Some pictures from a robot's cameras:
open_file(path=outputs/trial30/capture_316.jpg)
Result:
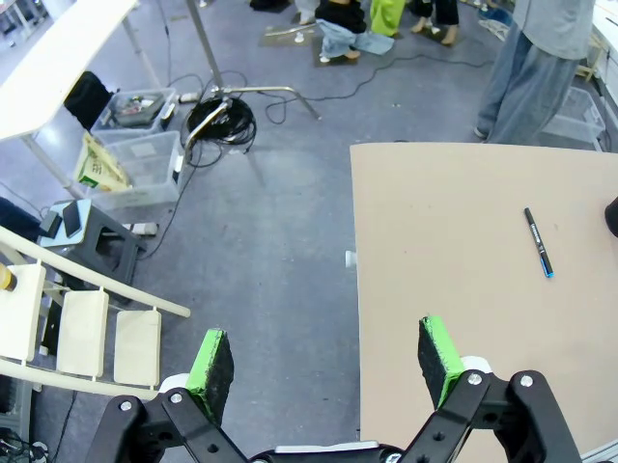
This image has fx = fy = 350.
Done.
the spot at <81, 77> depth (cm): 177
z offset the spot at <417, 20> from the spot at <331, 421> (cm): 110
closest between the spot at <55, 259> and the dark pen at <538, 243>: dark pen at <538, 243>
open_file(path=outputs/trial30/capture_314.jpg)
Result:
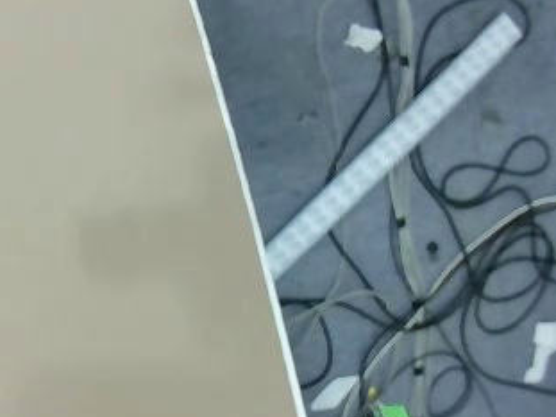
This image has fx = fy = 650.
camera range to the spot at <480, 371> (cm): 146
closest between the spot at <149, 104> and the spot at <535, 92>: spot at <149, 104>
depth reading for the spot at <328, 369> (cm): 138
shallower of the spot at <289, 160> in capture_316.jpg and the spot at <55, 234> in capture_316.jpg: spot at <55, 234> in capture_316.jpg
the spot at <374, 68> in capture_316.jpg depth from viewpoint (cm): 203
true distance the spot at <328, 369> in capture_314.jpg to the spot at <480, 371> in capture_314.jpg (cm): 38
